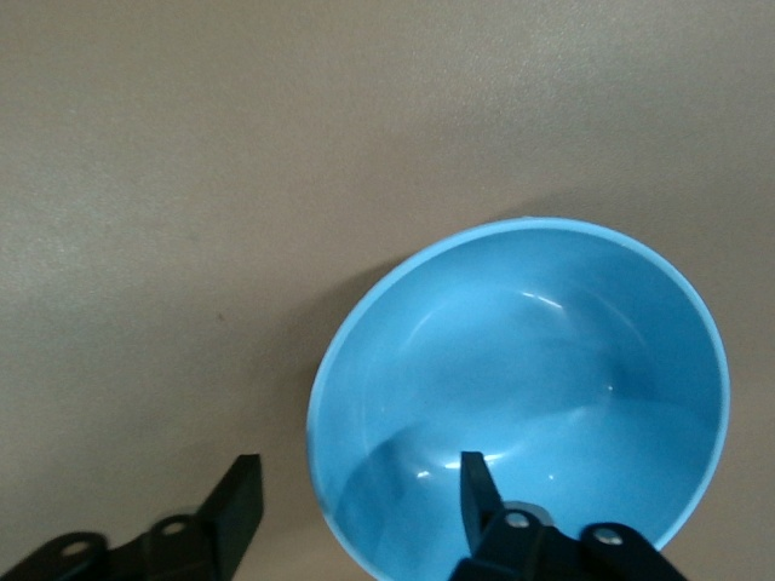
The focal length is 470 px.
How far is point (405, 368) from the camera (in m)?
0.184
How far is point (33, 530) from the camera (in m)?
0.193
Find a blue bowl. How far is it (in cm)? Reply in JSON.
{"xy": [521, 351], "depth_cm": 18.8}
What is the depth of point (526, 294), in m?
0.180
